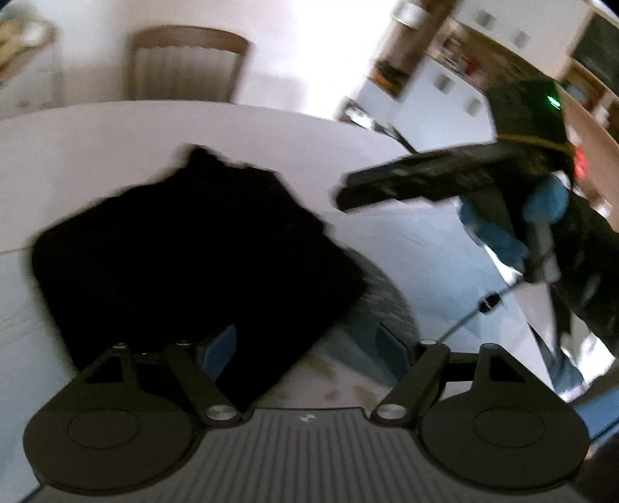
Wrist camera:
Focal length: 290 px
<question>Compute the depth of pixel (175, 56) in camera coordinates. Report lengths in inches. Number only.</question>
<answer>27.8</answer>
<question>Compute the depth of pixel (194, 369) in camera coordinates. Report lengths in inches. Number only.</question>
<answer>3.1</answer>
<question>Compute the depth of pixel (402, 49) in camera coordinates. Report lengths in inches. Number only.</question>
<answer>80.2</answer>
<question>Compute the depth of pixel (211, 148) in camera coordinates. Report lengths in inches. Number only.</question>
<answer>13.3</answer>
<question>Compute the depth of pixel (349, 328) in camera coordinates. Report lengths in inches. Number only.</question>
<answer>10.3</answer>
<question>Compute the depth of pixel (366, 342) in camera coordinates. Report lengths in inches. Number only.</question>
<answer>10.3</answer>
